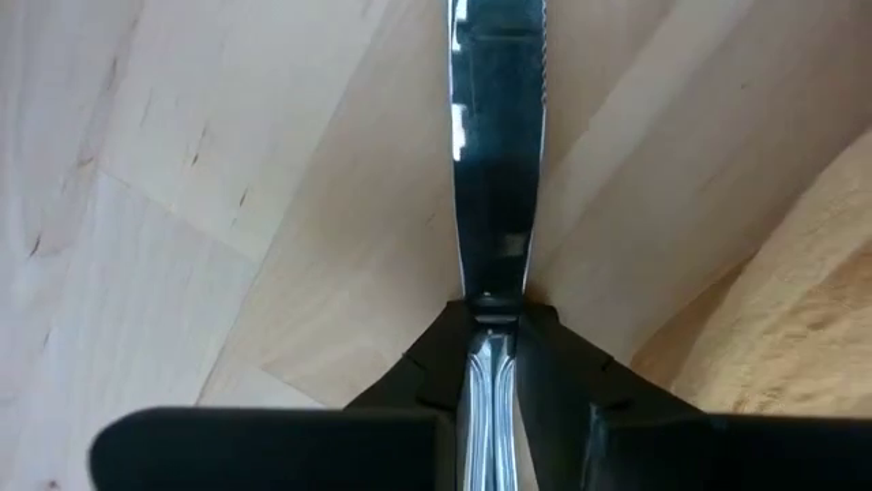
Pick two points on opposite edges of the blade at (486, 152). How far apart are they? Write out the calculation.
True span ≈ 1.7 cm
Edge pixels: (453, 152), (541, 152)
Span in pixels = 541 − 453 = 88 px
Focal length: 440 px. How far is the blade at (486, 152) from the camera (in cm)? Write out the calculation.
Depth = focal length × true span / span in pixels = 440 × 1.7 / 88 = 8.5 cm
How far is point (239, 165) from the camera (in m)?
0.099
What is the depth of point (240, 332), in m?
0.114
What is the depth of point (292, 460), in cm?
3.6
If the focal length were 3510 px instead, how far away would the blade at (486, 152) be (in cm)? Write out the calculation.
Depth = focal length × true span / span in pixels = 3510 × 1.7 / 88 = 67.8 cm
